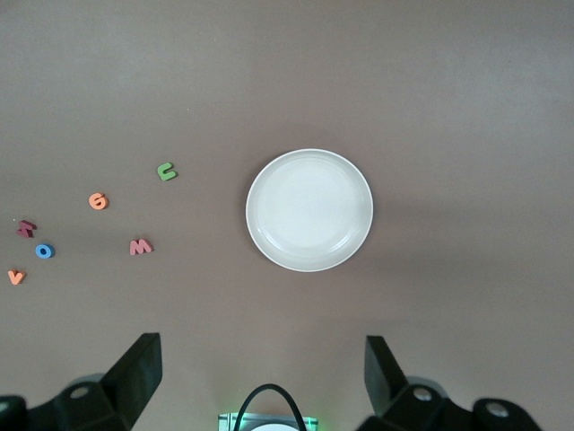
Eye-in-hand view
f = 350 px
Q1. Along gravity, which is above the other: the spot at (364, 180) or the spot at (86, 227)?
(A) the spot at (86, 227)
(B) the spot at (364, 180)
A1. (B) the spot at (364, 180)

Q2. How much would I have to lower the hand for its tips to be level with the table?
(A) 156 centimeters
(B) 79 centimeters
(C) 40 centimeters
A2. (C) 40 centimeters

